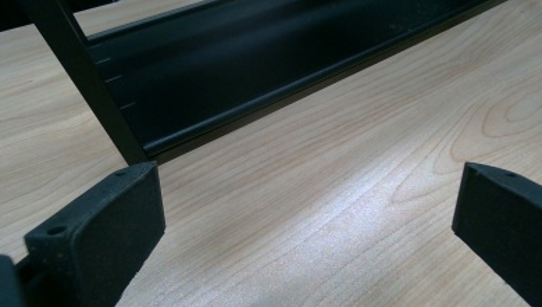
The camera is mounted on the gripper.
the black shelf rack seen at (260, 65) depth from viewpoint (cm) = 28.7
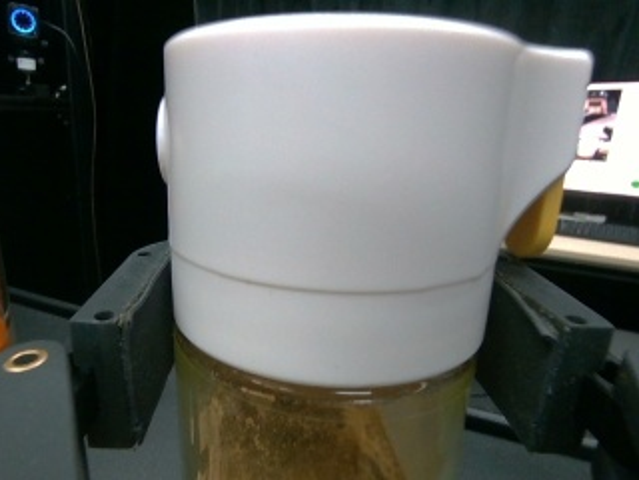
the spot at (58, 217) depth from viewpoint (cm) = 110.9
